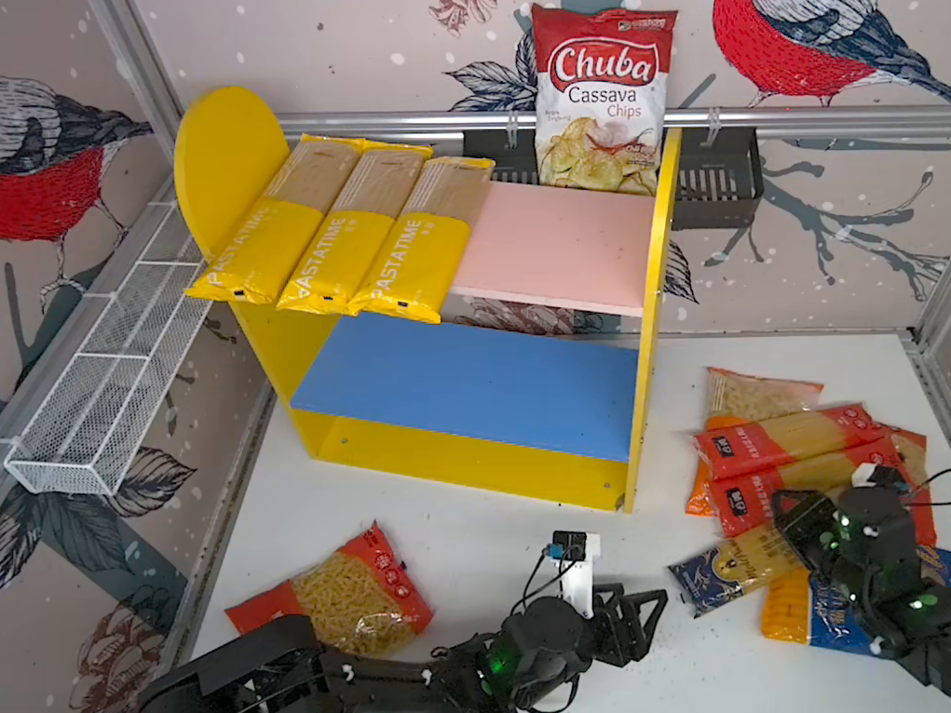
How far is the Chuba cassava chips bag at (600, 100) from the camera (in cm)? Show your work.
Opposite edges: (535, 98), (666, 103)
Actual span ~ 17.0 cm
Apparent span = sqrt((666 - 535)**2 + (103 - 98)**2) = 131 px
Focal length ~ 680 px
Distance from the camera = focal length * actual span / apparent span = 680 * 17.0 / 131 = 88.2 cm
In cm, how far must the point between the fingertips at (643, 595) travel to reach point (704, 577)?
12.8
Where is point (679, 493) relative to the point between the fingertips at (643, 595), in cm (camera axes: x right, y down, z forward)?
7.7, -9.1, 20.9
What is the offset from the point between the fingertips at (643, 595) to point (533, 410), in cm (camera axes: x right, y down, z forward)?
-13.9, -21.8, 13.8
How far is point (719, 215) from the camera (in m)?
0.945
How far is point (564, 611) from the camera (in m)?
0.650
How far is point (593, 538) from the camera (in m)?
0.748
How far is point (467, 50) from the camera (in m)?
0.905
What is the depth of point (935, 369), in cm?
124.7
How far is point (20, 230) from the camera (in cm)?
71.2
